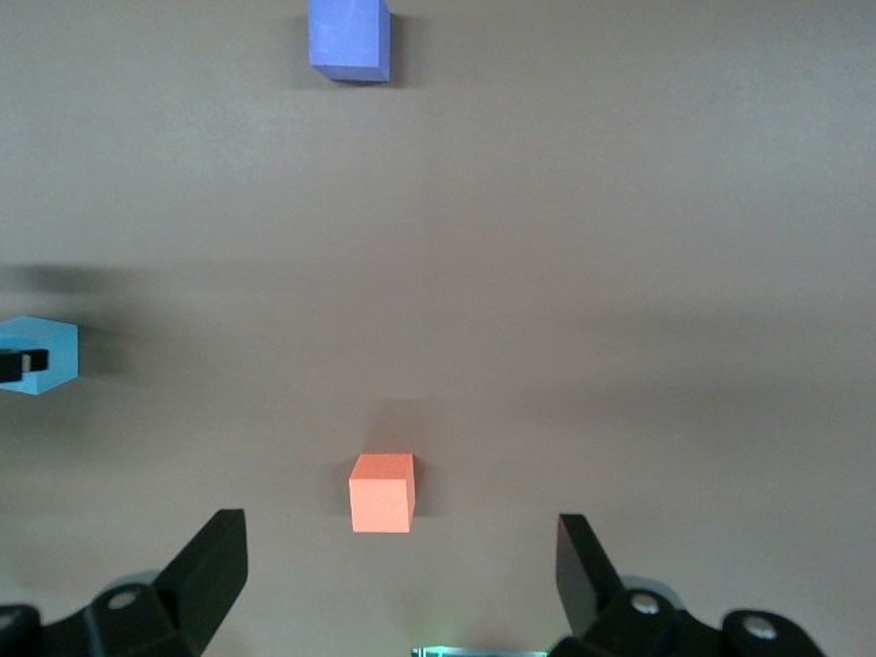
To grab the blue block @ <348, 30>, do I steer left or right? Left
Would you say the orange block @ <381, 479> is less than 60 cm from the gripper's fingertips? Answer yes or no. Yes
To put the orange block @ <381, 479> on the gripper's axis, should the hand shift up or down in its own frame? Down
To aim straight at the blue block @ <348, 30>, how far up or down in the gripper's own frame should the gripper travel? Up by 27.7 cm
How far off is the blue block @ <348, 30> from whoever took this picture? 43.9 cm
